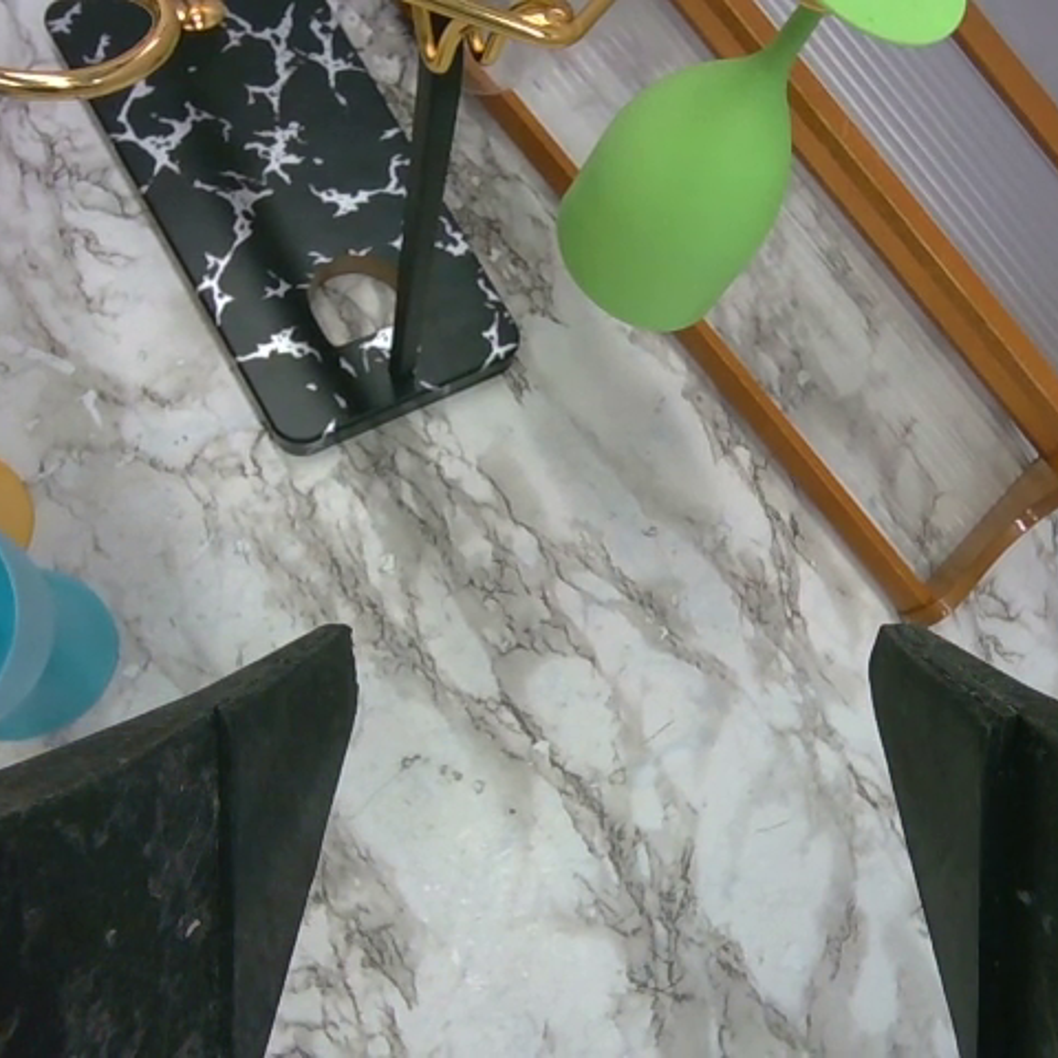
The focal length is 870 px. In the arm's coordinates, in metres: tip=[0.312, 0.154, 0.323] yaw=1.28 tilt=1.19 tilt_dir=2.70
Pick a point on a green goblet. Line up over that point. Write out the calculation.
Green goblet: at (673, 203)
Going straight down, the gripper lands at: (418, 734)
Error right in the picture ≈ 0.060 m
Error up in the picture ≈ 0.184 m
Picture right, in the arm's axes = (cos(yaw), sin(yaw)) = (cos(1.28), sin(1.28)) = (0.287, 0.958)
Picture up, in the arm's axes = (-sin(yaw), cos(yaw)) = (-0.958, 0.287)
Move = error right × picture right + error up × picture up = 0.060 × (0.287, 0.958) + 0.184 × (-0.958, 0.287) = (-0.159, 0.110) m
Target = tip + move = (0.312, 0.154) + (-0.159, 0.110) = (0.153, 0.264) m
Length of the move = √((-0.159)² + 0.110²) = 0.193 m
Already lined up (within 0.02 m)? 0.193 ≥ 0.02, so no
